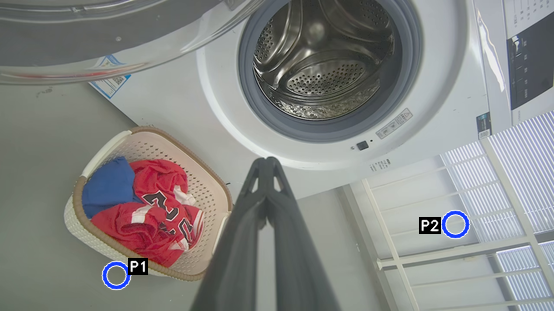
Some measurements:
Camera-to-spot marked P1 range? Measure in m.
0.422
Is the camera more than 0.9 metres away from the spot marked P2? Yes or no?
yes
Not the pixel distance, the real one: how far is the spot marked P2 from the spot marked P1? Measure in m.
2.117
